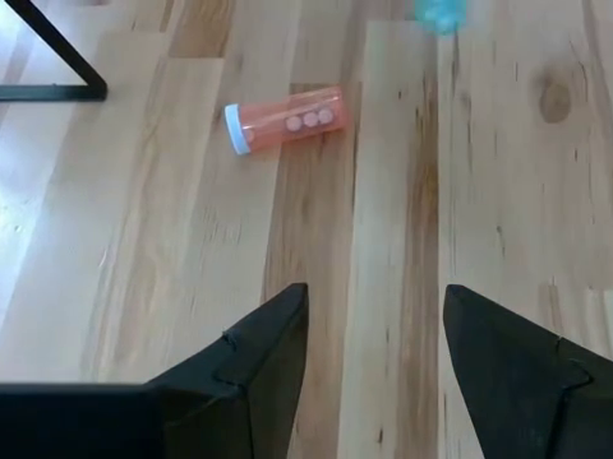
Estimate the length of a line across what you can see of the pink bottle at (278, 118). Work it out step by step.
Physical span ≈ 6.3 cm
Edge pixels: (230, 131), (342, 103)
Span in pixels = √((342 − 230)² + (131 − 103)²) = 115 px
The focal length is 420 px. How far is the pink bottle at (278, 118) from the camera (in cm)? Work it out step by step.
Depth = focal length × physical span / span in pixels = 420 × 6.3 / 115 = 23.0 cm
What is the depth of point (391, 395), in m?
0.189
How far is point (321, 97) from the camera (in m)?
0.230
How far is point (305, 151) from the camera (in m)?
0.232
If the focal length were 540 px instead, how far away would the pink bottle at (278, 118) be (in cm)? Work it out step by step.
Depth = focal length × physical span / span in pixels = 540 × 6.3 / 115 = 29.6 cm
